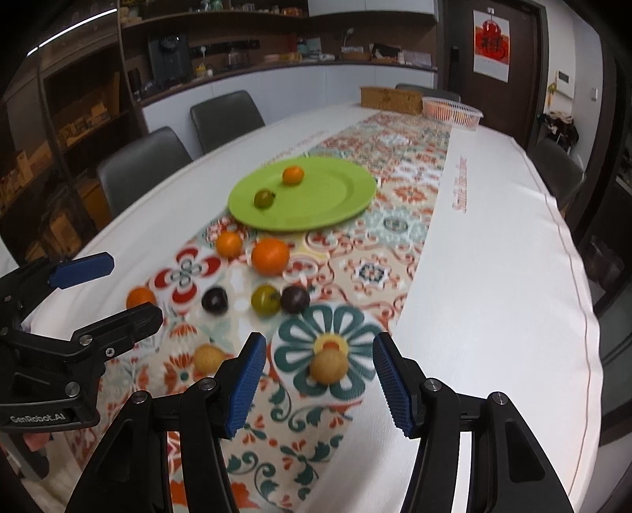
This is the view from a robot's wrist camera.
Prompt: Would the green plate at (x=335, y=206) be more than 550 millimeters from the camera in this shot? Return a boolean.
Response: false

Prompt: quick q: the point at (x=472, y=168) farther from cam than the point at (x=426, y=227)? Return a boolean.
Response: true

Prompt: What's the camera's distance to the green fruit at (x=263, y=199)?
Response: About 321 millimeters.

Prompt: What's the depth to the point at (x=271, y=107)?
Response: Somewhere near 1249 millimeters.

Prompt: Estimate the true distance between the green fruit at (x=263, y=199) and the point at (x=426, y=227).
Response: I get 224 millimeters.

